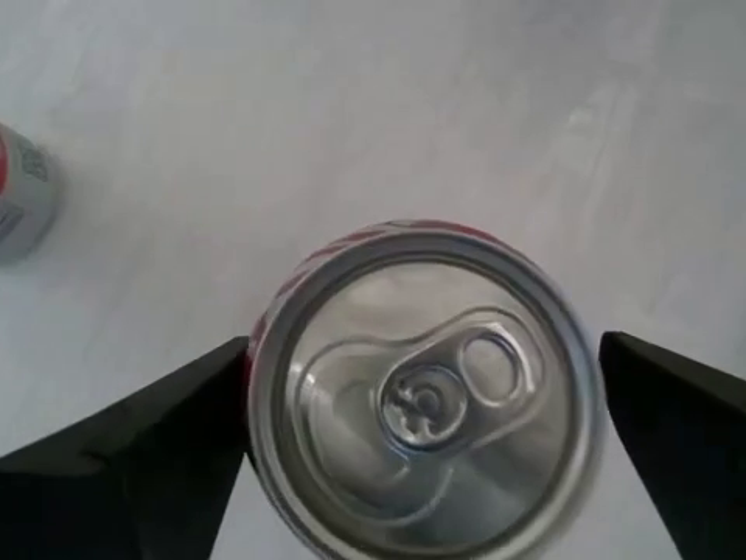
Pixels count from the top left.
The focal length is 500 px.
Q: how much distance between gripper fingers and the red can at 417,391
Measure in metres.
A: About 0.022 m.
